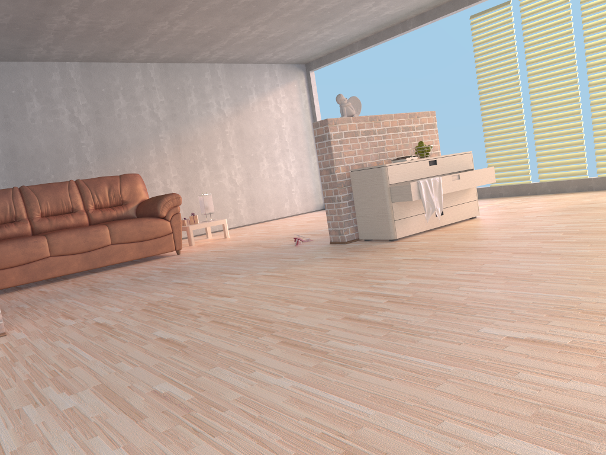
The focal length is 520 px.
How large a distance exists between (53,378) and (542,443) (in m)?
1.73

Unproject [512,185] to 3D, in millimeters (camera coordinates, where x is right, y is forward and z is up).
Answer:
(2506, 6269, 498)

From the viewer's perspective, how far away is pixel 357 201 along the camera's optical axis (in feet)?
14.4

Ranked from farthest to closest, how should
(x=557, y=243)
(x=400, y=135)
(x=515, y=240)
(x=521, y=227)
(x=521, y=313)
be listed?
(x=400, y=135)
(x=521, y=227)
(x=515, y=240)
(x=557, y=243)
(x=521, y=313)

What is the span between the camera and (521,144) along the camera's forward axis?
6137 millimetres

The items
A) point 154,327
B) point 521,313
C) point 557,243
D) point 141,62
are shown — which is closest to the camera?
point 521,313

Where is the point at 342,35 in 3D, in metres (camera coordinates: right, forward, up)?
(0.56, 7.32, 2.68)

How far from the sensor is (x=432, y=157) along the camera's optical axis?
4432 millimetres

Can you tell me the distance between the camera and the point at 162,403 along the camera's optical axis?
5.26 ft

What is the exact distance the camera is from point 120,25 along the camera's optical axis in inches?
217

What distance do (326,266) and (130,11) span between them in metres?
3.45

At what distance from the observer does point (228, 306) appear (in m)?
2.77

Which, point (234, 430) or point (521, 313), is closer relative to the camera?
point (234, 430)

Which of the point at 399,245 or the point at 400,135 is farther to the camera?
the point at 400,135

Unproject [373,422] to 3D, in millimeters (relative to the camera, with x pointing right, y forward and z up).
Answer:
(171, 1277, -474)

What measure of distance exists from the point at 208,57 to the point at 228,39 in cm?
82

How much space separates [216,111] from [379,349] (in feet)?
21.6

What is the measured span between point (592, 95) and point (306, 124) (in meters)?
4.50

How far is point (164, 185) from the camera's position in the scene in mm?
7303

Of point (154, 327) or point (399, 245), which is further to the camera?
point (399, 245)

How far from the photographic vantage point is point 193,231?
24.8 feet

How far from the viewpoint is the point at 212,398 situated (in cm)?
158

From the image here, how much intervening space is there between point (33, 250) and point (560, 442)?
4.68m
